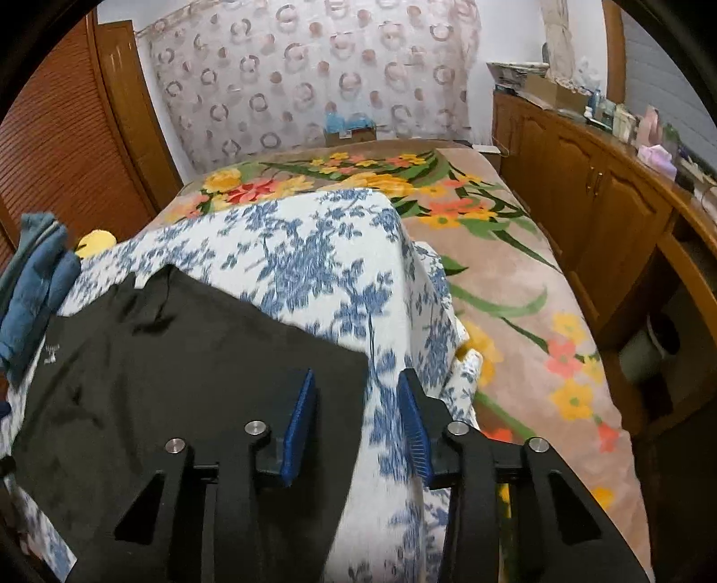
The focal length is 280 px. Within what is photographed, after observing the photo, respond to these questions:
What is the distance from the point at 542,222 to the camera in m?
1.22

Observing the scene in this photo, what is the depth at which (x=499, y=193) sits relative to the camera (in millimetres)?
776

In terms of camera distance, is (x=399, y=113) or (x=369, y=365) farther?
(x=399, y=113)

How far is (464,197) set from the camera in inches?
29.82

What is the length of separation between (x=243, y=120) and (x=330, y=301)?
6.771 ft

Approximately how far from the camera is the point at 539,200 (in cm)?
119.1

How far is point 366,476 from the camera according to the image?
0.330 ft

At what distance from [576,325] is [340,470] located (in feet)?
1.88

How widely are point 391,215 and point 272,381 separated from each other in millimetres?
163

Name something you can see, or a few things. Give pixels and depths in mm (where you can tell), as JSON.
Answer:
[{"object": "wooden cabinet", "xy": [605, 224]}, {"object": "louvered wardrobe", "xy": [58, 148]}, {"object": "floral blanket", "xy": [448, 215], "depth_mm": 697}]

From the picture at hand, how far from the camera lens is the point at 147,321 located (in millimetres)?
167

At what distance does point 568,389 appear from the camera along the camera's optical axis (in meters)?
0.37

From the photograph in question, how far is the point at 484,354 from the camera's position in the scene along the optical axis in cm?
43.5

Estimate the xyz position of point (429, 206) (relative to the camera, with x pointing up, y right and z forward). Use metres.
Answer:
(0.289, 0.208, 0.733)

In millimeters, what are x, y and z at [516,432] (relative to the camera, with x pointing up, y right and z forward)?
(-188, 244, 343)

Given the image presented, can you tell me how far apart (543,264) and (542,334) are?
0.719 feet

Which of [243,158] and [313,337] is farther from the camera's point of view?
[243,158]

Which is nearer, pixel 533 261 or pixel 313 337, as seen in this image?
pixel 313 337
